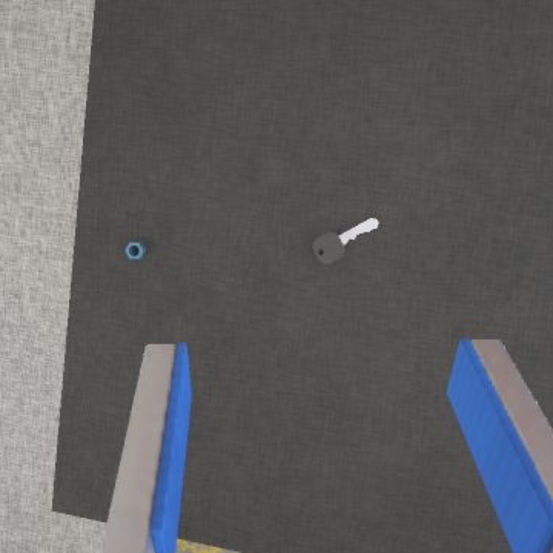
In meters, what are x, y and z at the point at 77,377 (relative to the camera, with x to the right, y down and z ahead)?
(-0.164, 0.082, 0.447)

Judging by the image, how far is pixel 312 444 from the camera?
1.426ft

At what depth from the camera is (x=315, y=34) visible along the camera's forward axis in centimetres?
38.2

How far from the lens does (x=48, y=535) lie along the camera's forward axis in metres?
1.408

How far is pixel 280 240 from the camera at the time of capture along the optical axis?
1.346 feet

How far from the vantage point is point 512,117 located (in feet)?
1.242

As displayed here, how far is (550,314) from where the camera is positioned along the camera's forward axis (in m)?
0.399

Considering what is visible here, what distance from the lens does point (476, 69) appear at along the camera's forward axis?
37.5 cm

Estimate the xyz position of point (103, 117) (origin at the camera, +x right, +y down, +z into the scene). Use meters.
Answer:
(-0.135, -0.124, 0.408)

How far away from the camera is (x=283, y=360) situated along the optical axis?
1.397ft
